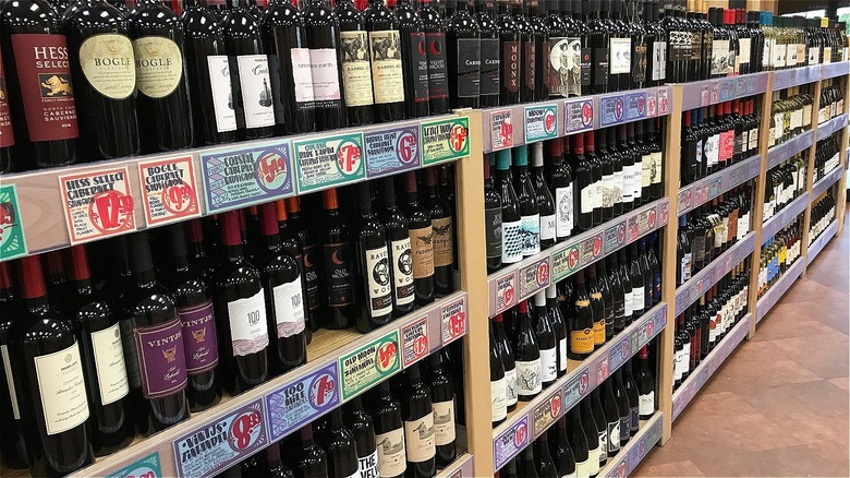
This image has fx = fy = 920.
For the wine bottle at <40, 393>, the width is 3.3 inches.
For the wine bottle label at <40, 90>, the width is 3.4 inches.
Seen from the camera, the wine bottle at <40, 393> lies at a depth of 44.1 inches.
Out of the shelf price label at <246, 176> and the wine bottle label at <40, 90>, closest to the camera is the wine bottle label.
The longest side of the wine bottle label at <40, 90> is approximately 4.9 inches.
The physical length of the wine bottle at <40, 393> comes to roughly 10.5 inches.
